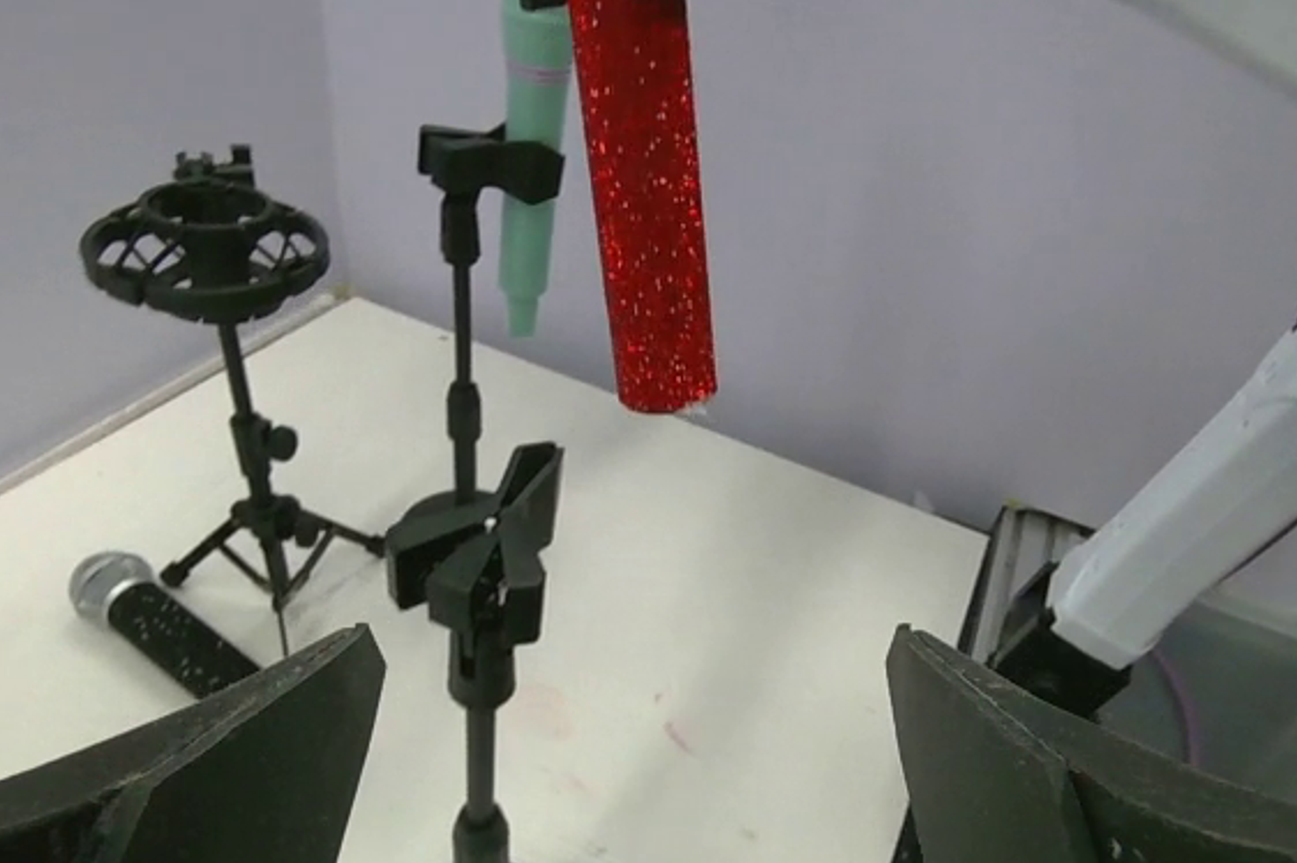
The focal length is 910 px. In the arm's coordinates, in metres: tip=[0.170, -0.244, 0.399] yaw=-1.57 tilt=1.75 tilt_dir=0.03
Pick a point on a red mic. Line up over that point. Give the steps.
Red mic: at (631, 40)
Spot straight below the gripper: below the image
Gap right in the image ≈ -0.013 m
Gap up in the image ≈ 0.213 m
Image right, in the arm's axes = (cos(yaw), sin(yaw)) = (cos(-1.57), sin(-1.57)) = (0.001, -1.000)
Image up, in the arm's axes = (-sin(yaw), cos(yaw)) = (1.000, 0.001)
Move = gap right · image right + gap up · image up = -0.013 · (0.001, -1.000) + 0.213 · (1.000, 0.001) = (0.213, 0.013) m
Goal = tip + move = (0.170, -0.244) + (0.213, 0.013) = (0.383, -0.231) m
Length of the move = √(0.213² + 0.013²) = 0.213 m
Lined up to begin with (within 0.02 m)? 0.213 ≥ 0.02, so no
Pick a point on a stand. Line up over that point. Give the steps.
Stand: at (206, 252)
Spot straight below the gripper: below the image
Gap right in the image ≈ -0.175 m
Gap up in the image ≈ 0.245 m
Image right, in the arm's axes = (cos(yaw), sin(yaw)) = (cos(-1.57), sin(-1.57)) = (0.001, -1.000)
Image up, in the arm's axes = (-sin(yaw), cos(yaw)) = (1.000, 0.001)
Move = gap right · image right + gap up · image up = -0.175 · (0.001, -1.000) + 0.245 · (1.000, 0.001) = (0.245, 0.175) m
Goal = tip + move = (0.170, -0.244) + (0.245, 0.175) = (0.415, -0.069) m
Length of the move = √(0.245² + 0.175²) = 0.301 m
Lined up to begin with (within 0.02 m)? 0.301 ≥ 0.02, so no
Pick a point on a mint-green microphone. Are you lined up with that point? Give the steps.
Mint-green microphone: at (538, 35)
Spot straight below the gripper: below the image
Gap right in the image ≈ -0.068 m
Gap up in the image ≈ 0.443 m
Image right, in the arm's axes = (cos(yaw), sin(yaw)) = (cos(-1.57), sin(-1.57)) = (0.001, -1.000)
Image up, in the arm's axes = (-sin(yaw), cos(yaw)) = (1.000, 0.001)
Move = gap right · image right + gap up · image up = -0.068 · (0.001, -1.000) + 0.443 · (1.000, 0.001) = (0.443, 0.068) m
Goal = tip + move = (0.170, -0.244) + (0.443, 0.068) = (0.613, -0.176) m
Length of the move = √(0.443² + 0.068²) = 0.448 m
Lined up (within 0.02 m)? 0.448 ≥ 0.02, so no
